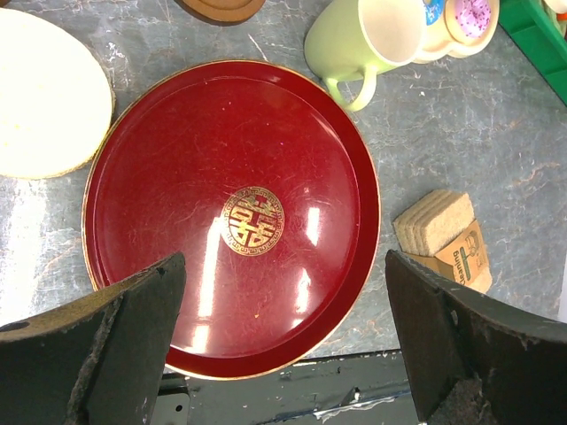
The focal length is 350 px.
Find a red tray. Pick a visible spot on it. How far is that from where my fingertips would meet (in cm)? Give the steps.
Where the fingertips would meet: pixel (283, 259), depth ~ 14.9 cm
Red tray: pixel (236, 168), depth ~ 33.9 cm
Forward = object depth - fingertip depth = 33.9 - 14.9 = 19.0 cm
Right of the fingertips ~ -4.8 cm
Down from the fingertips ~ -6.3 cm
Total distance = sqrt(forward**2 + right**2 + down**2) = sqrt(19.0**2 + (-4.8)**2 + (-6.3)**2) = 20.6 cm
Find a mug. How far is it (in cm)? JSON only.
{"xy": [361, 39], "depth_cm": 28.9}
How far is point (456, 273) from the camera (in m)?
0.45
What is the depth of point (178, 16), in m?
0.31
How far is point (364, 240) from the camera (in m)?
0.42
